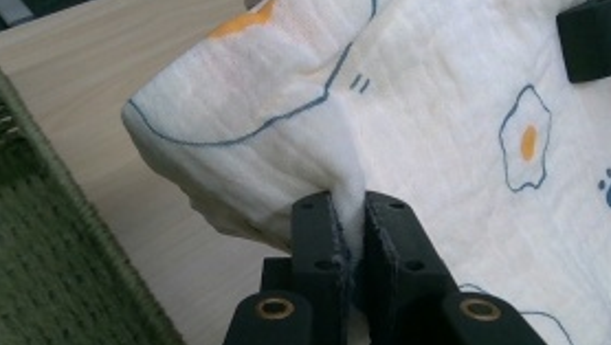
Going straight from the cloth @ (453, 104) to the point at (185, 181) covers 0.07 m.
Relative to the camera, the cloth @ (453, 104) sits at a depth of 0.12 m.
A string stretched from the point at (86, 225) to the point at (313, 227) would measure 0.13 m.
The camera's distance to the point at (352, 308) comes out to 0.10 m.
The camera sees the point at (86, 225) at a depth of 0.19 m.
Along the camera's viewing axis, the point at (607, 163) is 0.16 m out.
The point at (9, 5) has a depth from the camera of 1.34 m.
